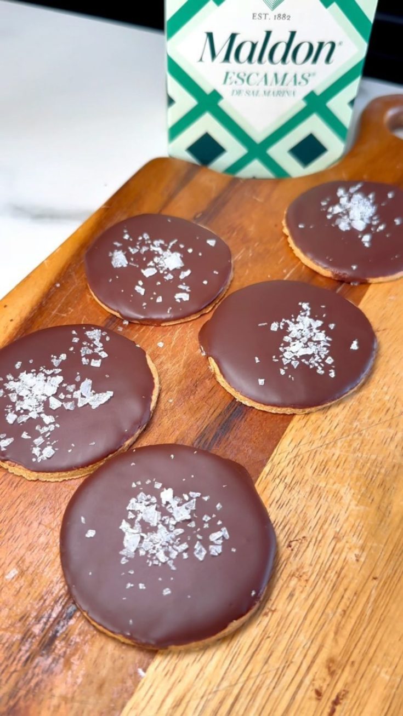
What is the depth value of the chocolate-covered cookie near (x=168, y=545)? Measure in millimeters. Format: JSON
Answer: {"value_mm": 327}
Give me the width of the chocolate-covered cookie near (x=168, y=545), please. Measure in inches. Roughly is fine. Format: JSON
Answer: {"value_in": 3}
